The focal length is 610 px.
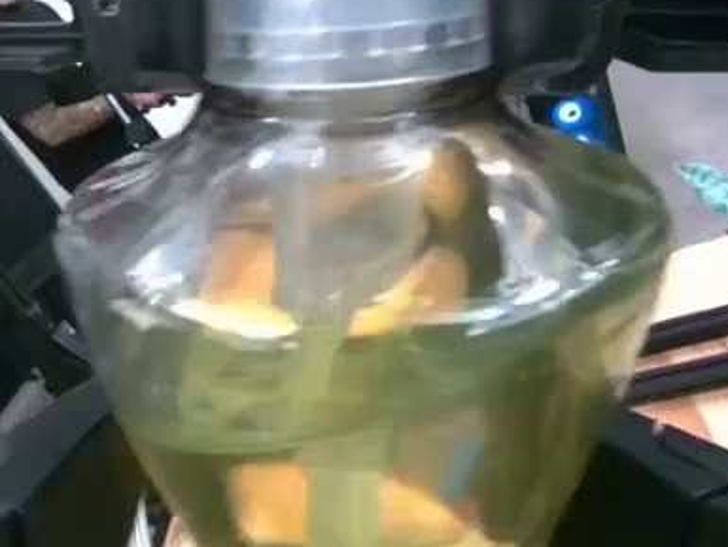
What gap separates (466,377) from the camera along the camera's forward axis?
63 mm

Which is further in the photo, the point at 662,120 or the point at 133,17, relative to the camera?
the point at 662,120

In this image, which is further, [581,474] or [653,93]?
[653,93]

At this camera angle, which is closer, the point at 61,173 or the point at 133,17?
the point at 133,17

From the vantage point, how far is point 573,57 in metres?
0.071

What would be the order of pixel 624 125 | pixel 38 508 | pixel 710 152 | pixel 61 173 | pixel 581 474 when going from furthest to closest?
pixel 624 125
pixel 710 152
pixel 61 173
pixel 581 474
pixel 38 508

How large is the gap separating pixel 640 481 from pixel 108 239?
0.211 ft

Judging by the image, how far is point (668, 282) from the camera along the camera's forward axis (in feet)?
2.180

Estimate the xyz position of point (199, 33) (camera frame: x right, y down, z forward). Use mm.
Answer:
(-18, -27, 66)

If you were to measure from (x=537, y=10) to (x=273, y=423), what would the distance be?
0.167 feet

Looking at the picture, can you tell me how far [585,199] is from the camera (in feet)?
0.229

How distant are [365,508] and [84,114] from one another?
1.825 metres

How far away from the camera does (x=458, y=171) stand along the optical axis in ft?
0.216

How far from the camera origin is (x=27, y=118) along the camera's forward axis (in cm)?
163.9

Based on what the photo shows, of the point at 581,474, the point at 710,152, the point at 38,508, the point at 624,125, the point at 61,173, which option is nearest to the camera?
the point at 38,508

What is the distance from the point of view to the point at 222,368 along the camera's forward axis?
61 mm

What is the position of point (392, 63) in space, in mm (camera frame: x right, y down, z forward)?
(3, -21, 63)

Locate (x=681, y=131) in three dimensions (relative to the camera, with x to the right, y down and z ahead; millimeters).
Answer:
(1137, -515, 2422)

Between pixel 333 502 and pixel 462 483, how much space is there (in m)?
0.014

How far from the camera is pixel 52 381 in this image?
0.572 metres

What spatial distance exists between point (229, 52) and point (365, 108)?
1.6 centimetres

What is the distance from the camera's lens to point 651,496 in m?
0.070

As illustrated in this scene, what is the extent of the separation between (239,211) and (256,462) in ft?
0.091
